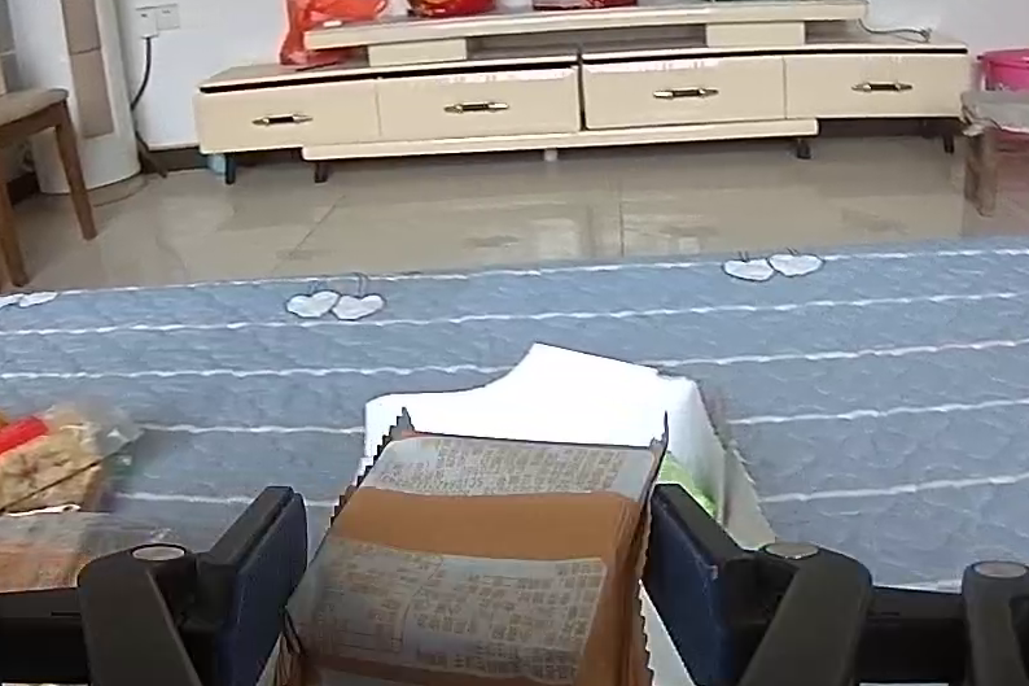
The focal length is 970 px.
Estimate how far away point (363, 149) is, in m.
2.735
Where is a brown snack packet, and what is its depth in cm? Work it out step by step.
Location: (482, 597)
Opposite edges: (300, 587), (638, 599)
Span in pixels = √((638 - 300)² + (599 - 587)²) = 338 px
Physical span ≈ 4.2 cm
Distance from the camera = focal length · physical span / span in pixels = 970 · 4.2 / 338 = 12.1 cm
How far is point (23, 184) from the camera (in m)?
2.863
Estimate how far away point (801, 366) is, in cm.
49.5
